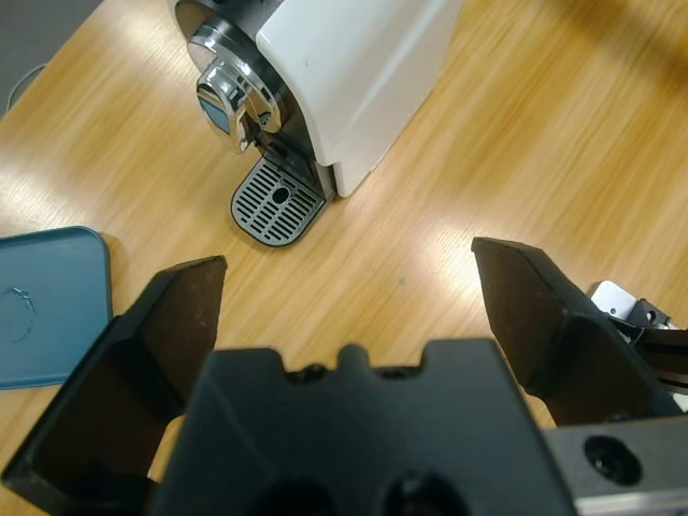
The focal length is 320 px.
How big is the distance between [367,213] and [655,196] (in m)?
0.323

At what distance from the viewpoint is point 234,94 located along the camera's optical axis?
17.7 cm

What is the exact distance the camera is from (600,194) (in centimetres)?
35.2

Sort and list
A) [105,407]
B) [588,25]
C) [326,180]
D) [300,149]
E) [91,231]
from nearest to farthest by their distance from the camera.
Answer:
[105,407] < [300,149] < [326,180] < [91,231] < [588,25]

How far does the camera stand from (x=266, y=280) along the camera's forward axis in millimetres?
352

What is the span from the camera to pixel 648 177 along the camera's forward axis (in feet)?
1.156

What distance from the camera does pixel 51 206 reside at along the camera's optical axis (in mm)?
367

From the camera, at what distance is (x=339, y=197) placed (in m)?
0.359

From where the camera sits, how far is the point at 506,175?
0.358 m

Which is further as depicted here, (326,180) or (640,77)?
(640,77)

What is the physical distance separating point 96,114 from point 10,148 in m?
0.120

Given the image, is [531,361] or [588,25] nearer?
[531,361]

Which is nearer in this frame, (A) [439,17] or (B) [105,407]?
(B) [105,407]

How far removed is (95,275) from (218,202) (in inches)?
6.24

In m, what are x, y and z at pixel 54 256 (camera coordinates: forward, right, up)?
(0.357, -0.336, 0.025)

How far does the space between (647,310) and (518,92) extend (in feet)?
0.897

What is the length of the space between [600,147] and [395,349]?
32.6 centimetres

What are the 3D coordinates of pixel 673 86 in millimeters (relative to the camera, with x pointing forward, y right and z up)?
(363, 386, 230)

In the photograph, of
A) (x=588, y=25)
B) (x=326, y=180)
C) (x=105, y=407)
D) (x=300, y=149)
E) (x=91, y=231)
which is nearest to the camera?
(x=105, y=407)

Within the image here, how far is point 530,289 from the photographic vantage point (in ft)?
0.291

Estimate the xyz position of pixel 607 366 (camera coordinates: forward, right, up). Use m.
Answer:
(0.069, 0.056, -0.019)

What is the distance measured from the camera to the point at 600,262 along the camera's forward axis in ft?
1.131

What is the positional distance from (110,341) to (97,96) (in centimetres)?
46.4
